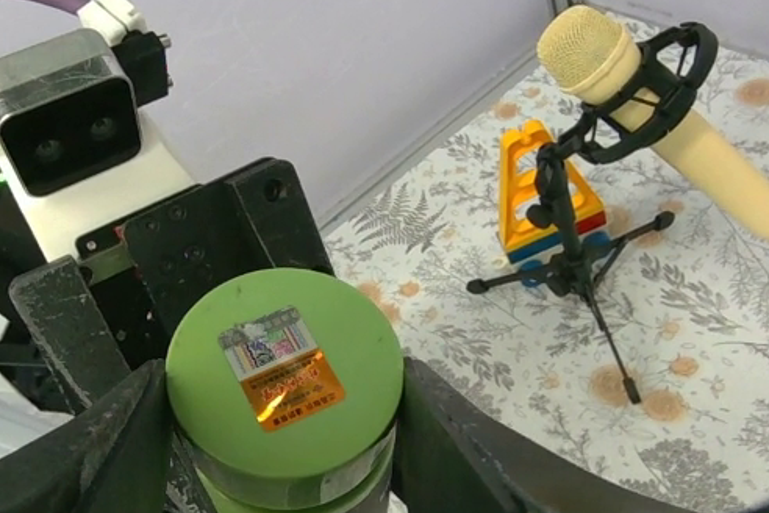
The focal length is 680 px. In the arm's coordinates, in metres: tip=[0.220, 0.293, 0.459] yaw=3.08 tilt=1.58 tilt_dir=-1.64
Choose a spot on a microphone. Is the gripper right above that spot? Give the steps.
Microphone: at (586, 47)
Spot straight below the gripper: (284, 373)
Gap right in the image: about 0.120 m
Gap up in the image: about 0.287 m
Image right, in the arm's axes = (cos(yaw), sin(yaw)) = (cos(3.08), sin(3.08)) = (-0.998, 0.062)
Image up, in the arm's axes = (-sin(yaw), cos(yaw)) = (-0.062, -0.998)
Move = gap right * image right + gap up * image up = 0.120 * (-0.998, 0.062) + 0.287 * (-0.062, -0.998) = (-0.138, -0.279) m
Goal = tip + move = (0.220, 0.293) + (-0.138, -0.279) = (0.082, 0.014) m
Length of the move = sqrt((-0.138)^2 + (-0.279)^2) = 0.311 m
Lined up (within 0.02 m)? 0.311 >= 0.02, so no
